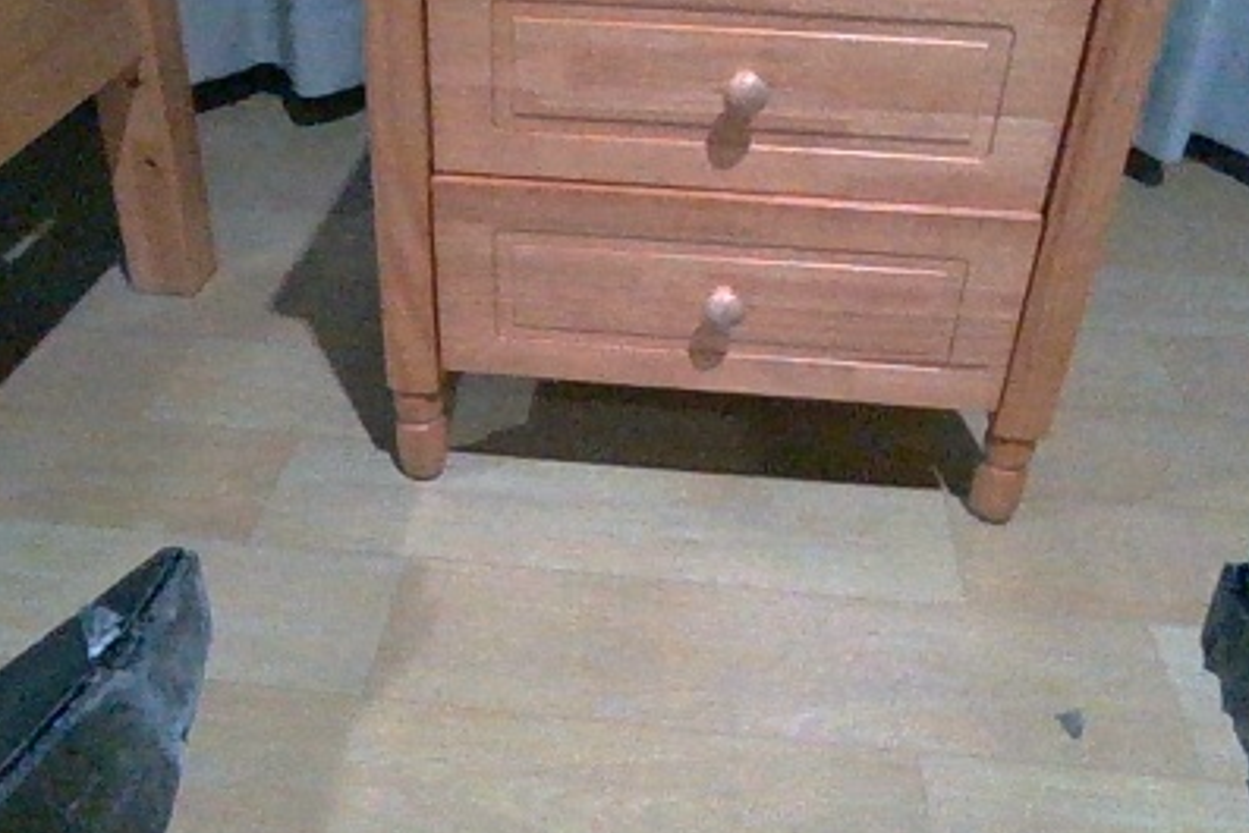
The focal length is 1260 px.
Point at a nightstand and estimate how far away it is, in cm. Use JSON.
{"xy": [762, 26], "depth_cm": 69.3}
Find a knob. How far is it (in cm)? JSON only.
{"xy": [728, 309], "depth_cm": 77.3}
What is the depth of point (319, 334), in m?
1.082
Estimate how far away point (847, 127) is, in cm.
71.6
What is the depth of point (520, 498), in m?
0.904
